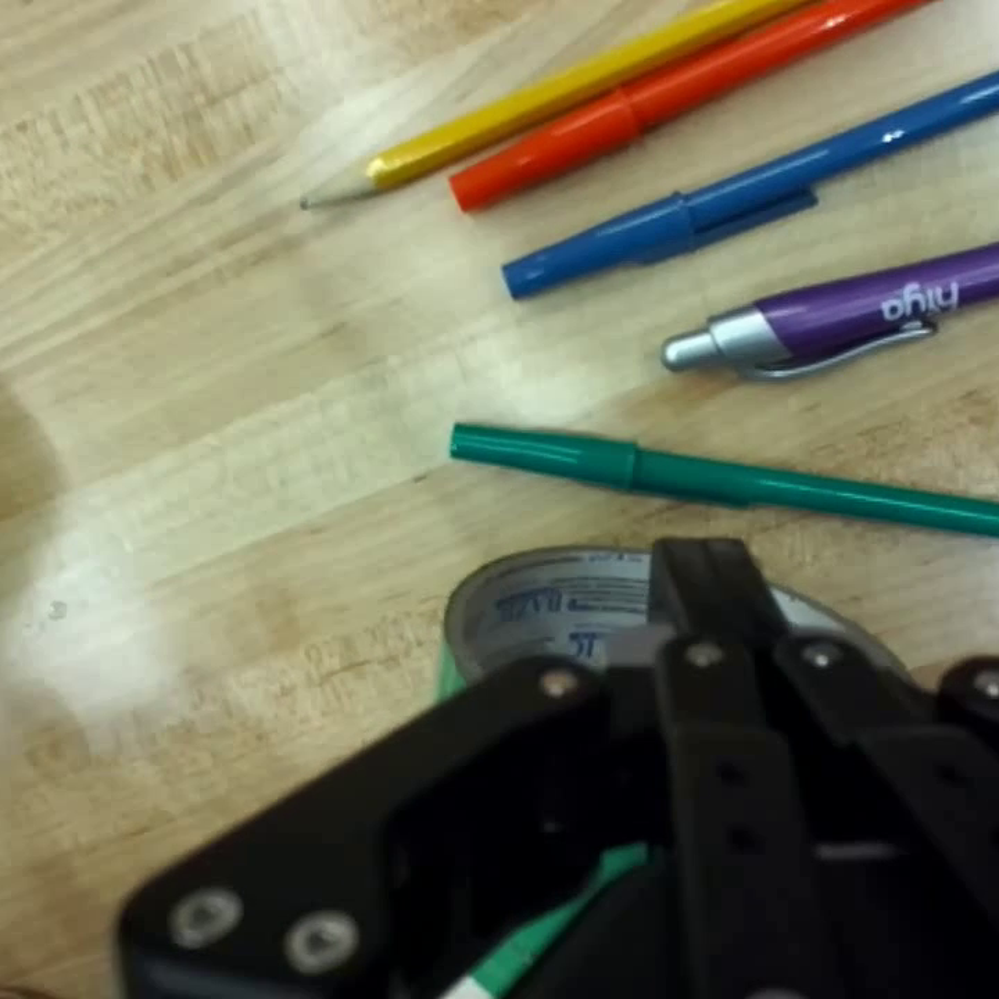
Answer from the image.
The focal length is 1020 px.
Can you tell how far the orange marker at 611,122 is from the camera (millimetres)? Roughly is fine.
204
